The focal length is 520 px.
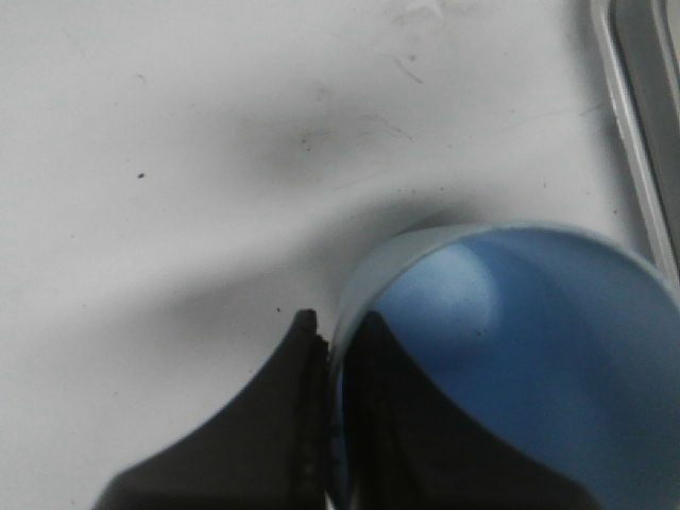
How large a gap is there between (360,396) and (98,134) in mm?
122

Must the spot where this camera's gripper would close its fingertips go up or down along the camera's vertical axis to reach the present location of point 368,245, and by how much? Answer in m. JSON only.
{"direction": "up", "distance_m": 0.029}

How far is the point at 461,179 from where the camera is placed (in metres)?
0.170

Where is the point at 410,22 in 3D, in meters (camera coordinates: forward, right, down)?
(0.163, 0.022, -0.065)

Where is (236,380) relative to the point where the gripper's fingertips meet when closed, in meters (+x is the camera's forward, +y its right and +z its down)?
(0.055, -0.033, 0.015)

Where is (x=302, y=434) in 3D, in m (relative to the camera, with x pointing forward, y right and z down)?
(0.067, -0.005, 0.025)

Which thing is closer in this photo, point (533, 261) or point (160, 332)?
point (533, 261)

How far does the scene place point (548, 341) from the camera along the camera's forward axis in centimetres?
14.4

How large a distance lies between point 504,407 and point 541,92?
0.098 metres

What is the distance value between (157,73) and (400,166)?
7.9cm

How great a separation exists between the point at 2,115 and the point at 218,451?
0.470 feet

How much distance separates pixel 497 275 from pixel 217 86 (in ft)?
0.337

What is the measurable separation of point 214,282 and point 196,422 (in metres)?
0.047

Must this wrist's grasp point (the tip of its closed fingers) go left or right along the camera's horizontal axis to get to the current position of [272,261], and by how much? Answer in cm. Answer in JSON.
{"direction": "left", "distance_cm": 2.1}

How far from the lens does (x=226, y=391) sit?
0.171 metres

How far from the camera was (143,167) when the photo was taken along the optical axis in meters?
0.162

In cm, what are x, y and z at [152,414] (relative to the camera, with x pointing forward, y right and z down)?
(17.0, -6.1, 5.9)

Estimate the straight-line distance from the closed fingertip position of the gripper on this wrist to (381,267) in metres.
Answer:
0.050

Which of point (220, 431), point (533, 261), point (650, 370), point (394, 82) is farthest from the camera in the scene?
point (394, 82)

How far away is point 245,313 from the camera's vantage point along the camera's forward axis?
0.555 ft

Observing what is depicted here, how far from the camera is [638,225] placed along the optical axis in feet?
0.574

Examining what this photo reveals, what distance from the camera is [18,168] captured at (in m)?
0.160

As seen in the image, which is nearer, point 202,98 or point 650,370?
point 650,370

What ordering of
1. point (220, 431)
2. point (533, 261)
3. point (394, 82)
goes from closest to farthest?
1. point (220, 431)
2. point (533, 261)
3. point (394, 82)

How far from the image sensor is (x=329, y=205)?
0.550 feet

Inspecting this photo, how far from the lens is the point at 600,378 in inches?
5.08
